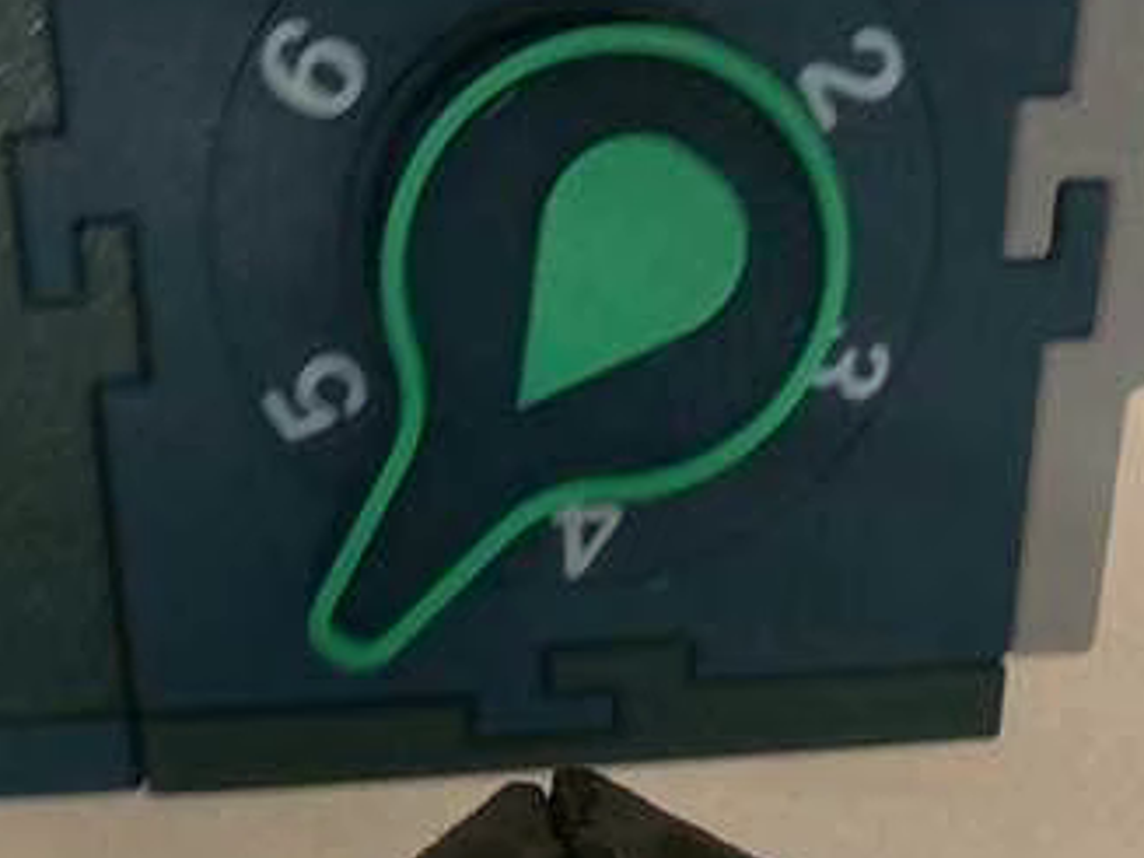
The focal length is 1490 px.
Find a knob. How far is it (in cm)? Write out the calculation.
Pixel: (617, 355)
Opposite edges: (381, 323), (800, 402)
Size in the image = √((800 − 381)² + (402 − 323)²) = 426 px
True size ≈ 3.8 cm
Depth = focal length × true size / size in the image = 1490 × 3.8 / 426 = 13.3 cm
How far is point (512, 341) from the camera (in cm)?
13.3
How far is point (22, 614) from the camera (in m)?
0.158
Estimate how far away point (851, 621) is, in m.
0.166
